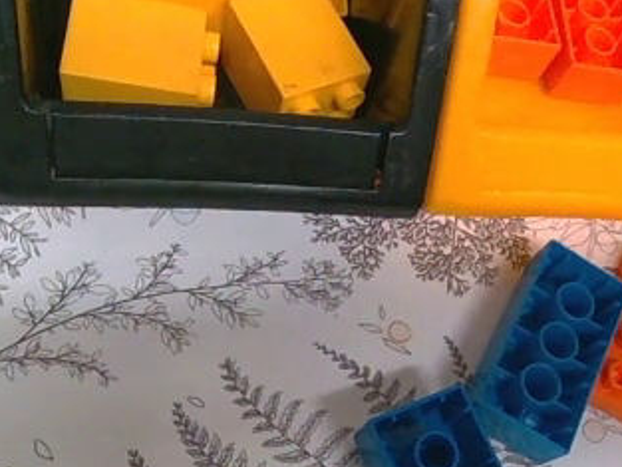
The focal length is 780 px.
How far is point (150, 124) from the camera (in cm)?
20.6
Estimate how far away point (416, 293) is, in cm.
25.9
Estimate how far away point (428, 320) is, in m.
0.26
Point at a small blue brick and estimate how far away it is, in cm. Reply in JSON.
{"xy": [549, 344], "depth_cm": 24.8}
